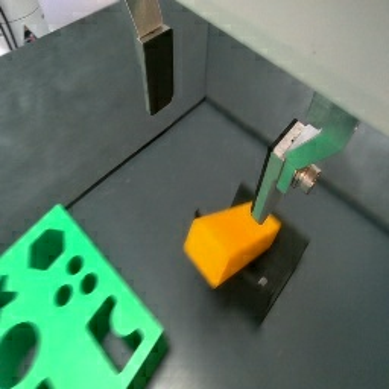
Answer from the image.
- Say the depth of the fixture @ [275, 277]. In centimeters, please. Round it. Leave out the unit.
= 34
- Say the depth of the board @ [134, 327]. In centimeters, please. Round it. Leave out the unit.
= 27
- Say the depth of the spot at pixel [362, 246]. In centimeters, please. Round it. Leave out the unit.
= 36
- Say the depth of the spot at pixel [274, 356]. In centimeters, please. Round it. Leave out the unit.
= 29
- Say the depth of the spot at pixel [99, 240]. In centimeters, please. Round it. Leave out the unit.
= 39
- Say the depth of the spot at pixel [251, 252]. In centimeters, please. Round it. Leave out the unit.
= 28
- In terms of distance to the camera, which is greater: the spot at pixel [67, 362] or the spot at pixel [356, 75]?
= spot at pixel [67, 362]
